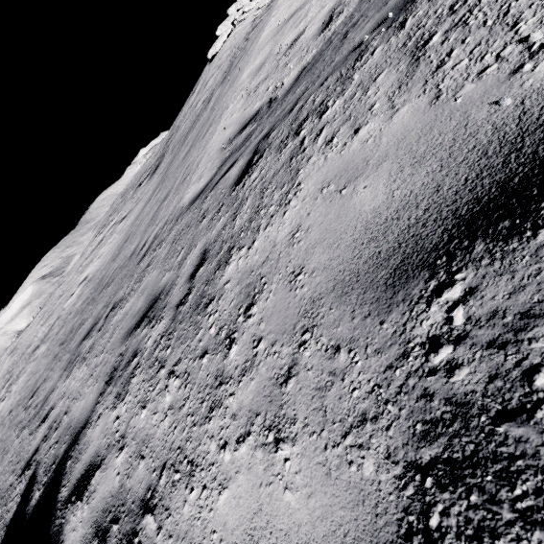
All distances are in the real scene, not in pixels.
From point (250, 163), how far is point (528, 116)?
9.62ft

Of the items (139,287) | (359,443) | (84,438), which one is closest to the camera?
(359,443)

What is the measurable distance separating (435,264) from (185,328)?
216 cm

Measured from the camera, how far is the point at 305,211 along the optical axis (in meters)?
2.08

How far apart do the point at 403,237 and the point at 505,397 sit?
2.32ft

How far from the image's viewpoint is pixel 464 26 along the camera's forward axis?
1.72m

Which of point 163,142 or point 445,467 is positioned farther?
point 163,142

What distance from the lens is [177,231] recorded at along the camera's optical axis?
5.22m

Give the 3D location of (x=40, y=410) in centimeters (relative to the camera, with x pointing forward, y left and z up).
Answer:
(661, 511, -305)

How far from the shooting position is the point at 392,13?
2715 mm

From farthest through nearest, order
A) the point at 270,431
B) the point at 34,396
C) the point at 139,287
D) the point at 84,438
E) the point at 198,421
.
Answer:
the point at 34,396, the point at 139,287, the point at 84,438, the point at 198,421, the point at 270,431

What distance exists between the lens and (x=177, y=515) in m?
1.57

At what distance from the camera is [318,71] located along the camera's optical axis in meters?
3.96

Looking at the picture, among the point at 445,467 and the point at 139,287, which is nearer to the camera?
the point at 445,467

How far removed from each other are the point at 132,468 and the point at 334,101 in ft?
10.8

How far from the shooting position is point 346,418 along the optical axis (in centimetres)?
111

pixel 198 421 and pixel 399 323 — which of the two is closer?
pixel 399 323

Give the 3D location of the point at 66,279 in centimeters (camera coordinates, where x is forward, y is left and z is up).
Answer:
(2212, 1499, -57)

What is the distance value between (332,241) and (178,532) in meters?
1.69

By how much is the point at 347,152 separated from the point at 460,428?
5.56 ft

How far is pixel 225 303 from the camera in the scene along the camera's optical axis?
233 centimetres

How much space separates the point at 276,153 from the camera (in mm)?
3137

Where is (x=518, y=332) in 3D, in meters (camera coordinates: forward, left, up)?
(0.85, -0.68, -0.17)
